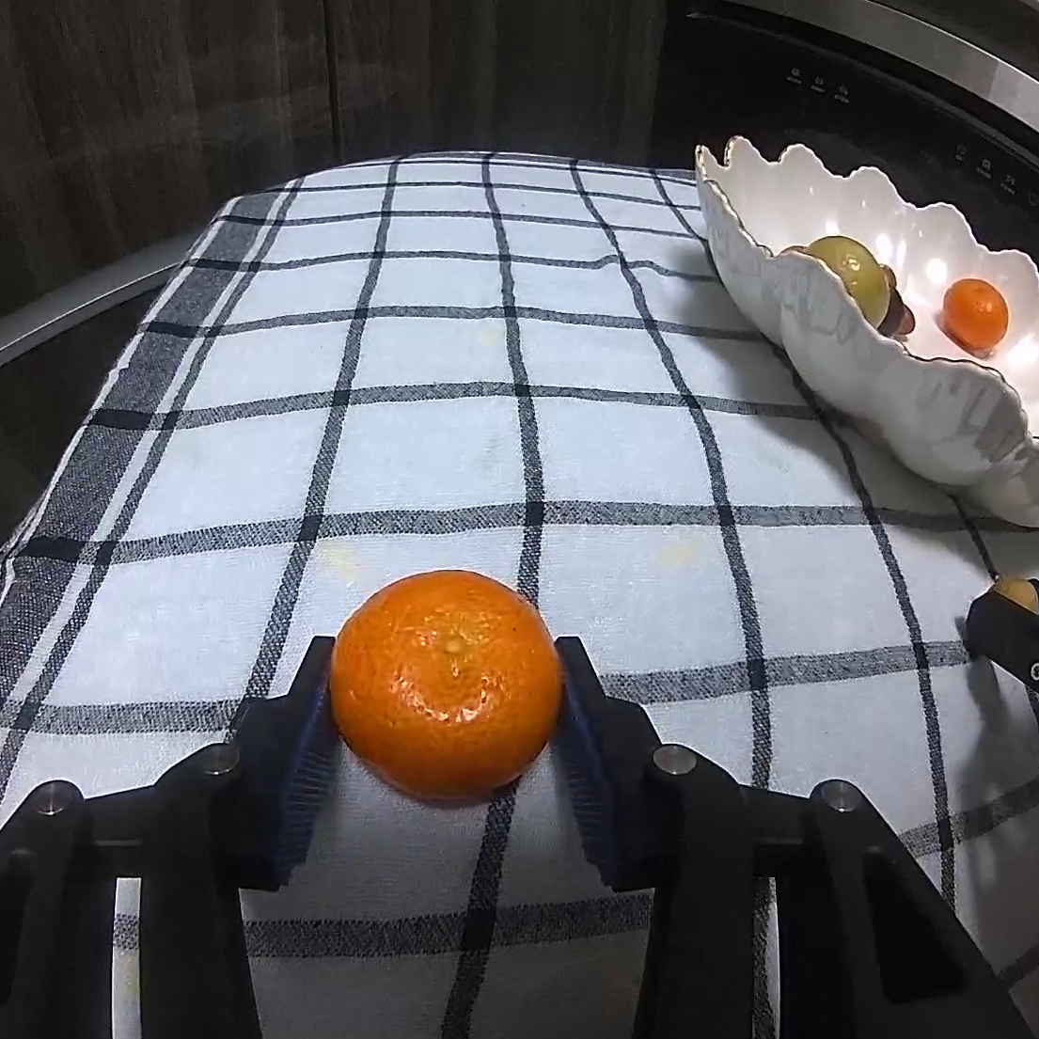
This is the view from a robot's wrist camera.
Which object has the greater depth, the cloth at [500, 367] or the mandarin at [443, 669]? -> cloth
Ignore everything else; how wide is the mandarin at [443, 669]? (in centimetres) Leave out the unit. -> 4
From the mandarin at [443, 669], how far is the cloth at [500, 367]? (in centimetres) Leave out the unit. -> 13
